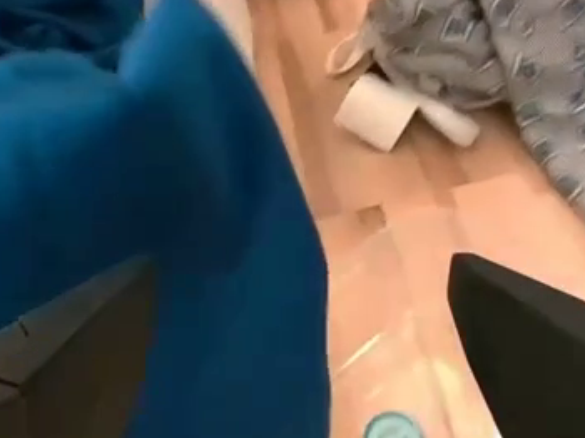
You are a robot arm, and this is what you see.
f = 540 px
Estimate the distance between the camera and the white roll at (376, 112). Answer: 36.5 cm
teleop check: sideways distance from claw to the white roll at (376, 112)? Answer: right: 7.0 cm
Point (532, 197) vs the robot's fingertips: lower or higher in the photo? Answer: higher
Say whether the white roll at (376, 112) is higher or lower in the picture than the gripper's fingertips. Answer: higher
